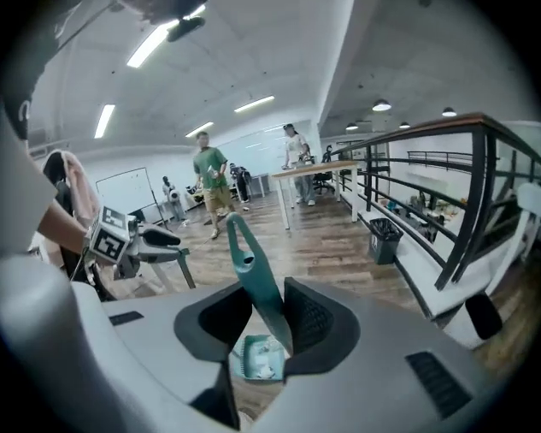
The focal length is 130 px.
How far apart, point to point, are the point at column 342, row 198 and the point at column 173, row 130?
A. 6.56 m
B. 13.19 m
A
Can you tell how far the point at column 173, row 130 is from the camera?
A. 4.02 m
B. 7.02 m
A
Of the point at column 367, row 224 and the point at column 214, row 143, which is a longer way from the camera?
A. the point at column 214, row 143
B. the point at column 367, row 224
A
If I'm looking through this camera, how far away is the point at column 328, row 165?
A. 1.32 m
B. 0.84 m
C. 2.08 m
A
the depth at the point at column 291, row 110?
A. 2.30 m
B. 3.71 m
B
distance camera the point at column 248, row 209
A. 14.65 m
B. 3.15 m
C. 6.79 m
B
How far away from the viewer does the point at column 342, row 198 sit?
A. 4.33 m
B. 1.29 m
C. 2.36 m
D. 0.70 m
C
